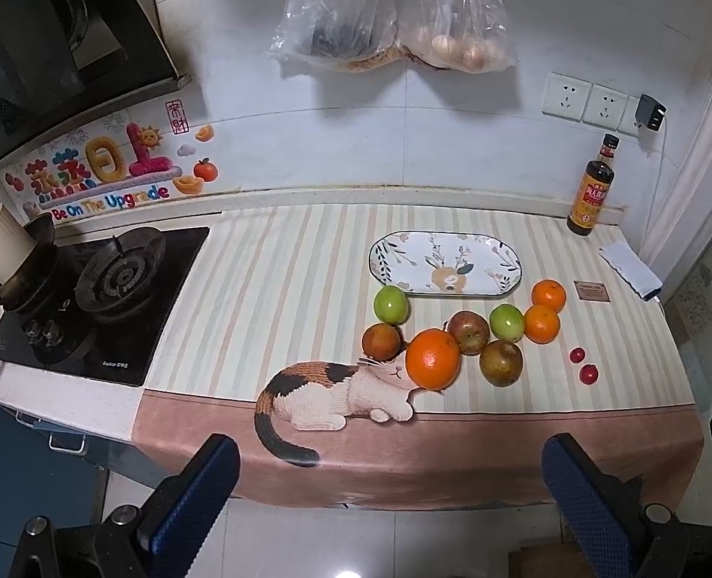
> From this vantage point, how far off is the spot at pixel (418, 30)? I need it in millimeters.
453 millimeters, roughly.
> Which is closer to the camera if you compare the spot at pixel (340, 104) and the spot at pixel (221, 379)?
The spot at pixel (221, 379) is nearer the lens.
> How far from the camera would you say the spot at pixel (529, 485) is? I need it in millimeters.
Close to 454 millimeters.
